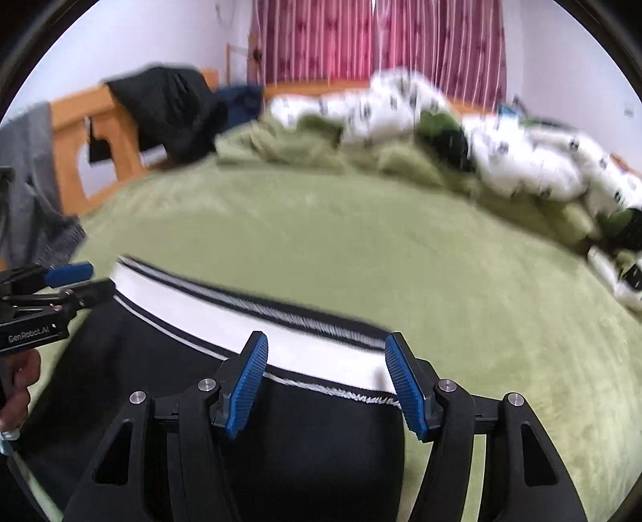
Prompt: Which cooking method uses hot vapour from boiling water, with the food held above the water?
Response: Steaming

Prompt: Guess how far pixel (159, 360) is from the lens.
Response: Around 13.8 cm

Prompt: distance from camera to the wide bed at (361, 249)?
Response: Around 33.7 cm

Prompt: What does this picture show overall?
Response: It shows black gripper jaws with blue pads over a black cloth with a white band on a green-covered bed, with rumpled bedding and pink curtains behind.

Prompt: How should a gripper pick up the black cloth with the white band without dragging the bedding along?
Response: Pinch a raised fold or edge of the black cloth lightly and lift it straight up.

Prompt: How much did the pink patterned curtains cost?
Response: Can't tell from the photo.

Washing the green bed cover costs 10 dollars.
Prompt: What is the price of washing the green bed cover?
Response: Washing the green bed cover costs 10 dollars.

